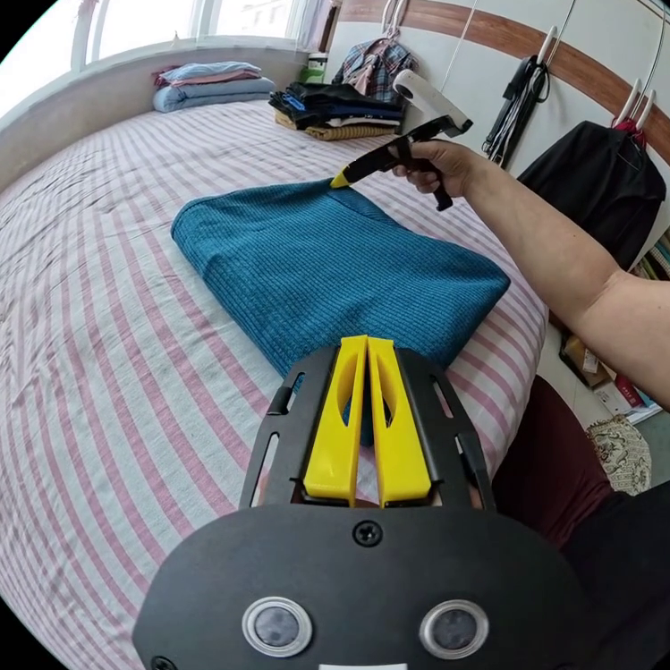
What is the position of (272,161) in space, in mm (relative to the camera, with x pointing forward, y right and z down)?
(503, -156, -405)

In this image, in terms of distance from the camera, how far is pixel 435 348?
0.677 feet

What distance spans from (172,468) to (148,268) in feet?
0.794

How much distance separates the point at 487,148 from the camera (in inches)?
41.32

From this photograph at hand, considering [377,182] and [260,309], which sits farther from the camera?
[377,182]

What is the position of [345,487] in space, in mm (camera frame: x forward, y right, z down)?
(61, 2, 42)

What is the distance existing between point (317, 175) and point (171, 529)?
0.594 m

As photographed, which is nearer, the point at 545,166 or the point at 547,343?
the point at 545,166

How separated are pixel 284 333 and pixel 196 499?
0.506ft

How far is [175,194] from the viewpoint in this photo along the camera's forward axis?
38.0cm

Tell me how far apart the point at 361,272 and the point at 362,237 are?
7.2 centimetres

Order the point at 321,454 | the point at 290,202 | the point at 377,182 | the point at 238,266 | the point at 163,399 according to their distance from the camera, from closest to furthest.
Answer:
the point at 321,454
the point at 163,399
the point at 238,266
the point at 290,202
the point at 377,182

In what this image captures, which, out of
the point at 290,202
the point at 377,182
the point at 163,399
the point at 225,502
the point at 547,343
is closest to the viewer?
the point at 225,502

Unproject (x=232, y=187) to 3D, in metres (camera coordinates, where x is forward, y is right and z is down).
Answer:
(0.408, -0.199, -0.275)

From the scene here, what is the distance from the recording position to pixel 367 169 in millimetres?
320

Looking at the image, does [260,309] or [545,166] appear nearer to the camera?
[260,309]

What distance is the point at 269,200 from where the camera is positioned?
1.094 ft

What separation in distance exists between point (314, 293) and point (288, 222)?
14.4cm

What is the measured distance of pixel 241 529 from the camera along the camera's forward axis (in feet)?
0.152

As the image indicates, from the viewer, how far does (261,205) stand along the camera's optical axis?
0.325m

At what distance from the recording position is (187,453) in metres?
0.174

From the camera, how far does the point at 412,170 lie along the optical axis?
0.297m

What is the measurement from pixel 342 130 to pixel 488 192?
0.626 meters
